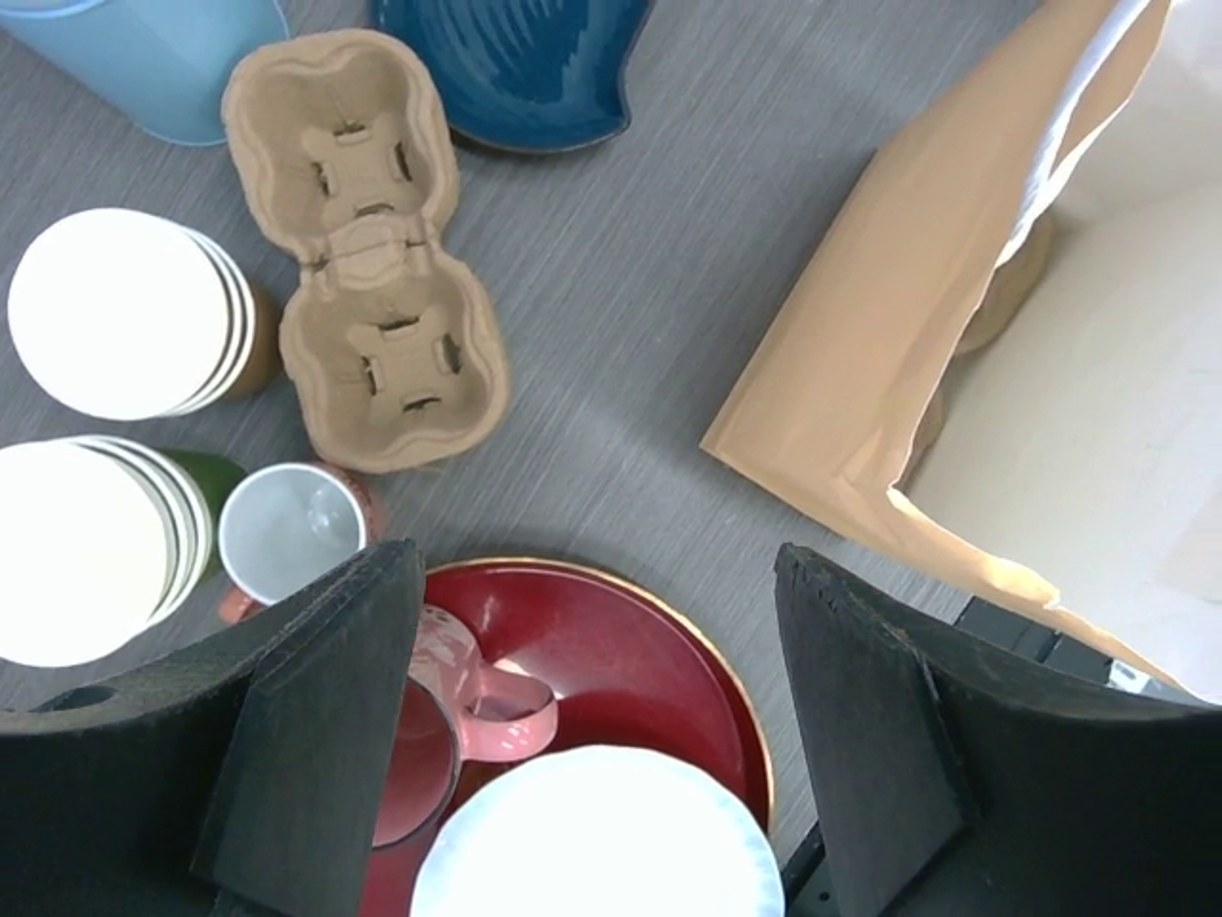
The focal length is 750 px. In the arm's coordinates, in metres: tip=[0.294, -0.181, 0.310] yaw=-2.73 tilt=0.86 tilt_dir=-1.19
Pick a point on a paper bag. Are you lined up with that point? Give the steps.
Paper bag: pixel (821, 415)
Spot straight below the gripper: (581, 483)
Error right in the picture ≈ 0.083 m
Error up in the picture ≈ 0.033 m
Picture right, in the arm's axes = (cos(yaw), sin(yaw)) = (cos(-2.73), sin(-2.73)) = (-0.916, -0.400)
Picture up, in the arm's axes = (-sin(yaw), cos(yaw)) = (0.400, -0.916)
Move = error right × picture right + error up × picture up = 0.083 × (-0.916, -0.400) + 0.033 × (0.400, -0.916) = (-0.063, -0.063) m
Target = tip + move = (0.294, -0.181) + (-0.063, -0.063) = (0.231, -0.244) m
Distance to move = √((-0.063)² + (-0.063)²) = 0.089 m
Lined up (within 0.02 m)? 0.089 ≥ 0.02, so no
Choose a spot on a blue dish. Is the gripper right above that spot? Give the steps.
Blue dish: pixel (527, 71)
Spot straight below the gripper: (581, 483)
Error right in the picture ≈ -0.030 m
Error up in the picture ≈ 0.230 m
Picture right, in the arm's axes = (cos(yaw), sin(yaw)) = (cos(-2.73), sin(-2.73)) = (-0.916, -0.400)
Picture up, in the arm's axes = (-sin(yaw), cos(yaw)) = (0.400, -0.916)
Move = error right × picture right + error up × picture up = -0.030 × (-0.916, -0.400) + 0.230 × (0.400, -0.916) = (0.119, -0.199) m
Target = tip + move = (0.294, -0.181) + (0.119, -0.199) = (0.413, -0.380) m
Distance to move = √(0.119² + (-0.199)²) = 0.232 m
Lined up (within 0.02 m)? 0.232 ≥ 0.02, so no
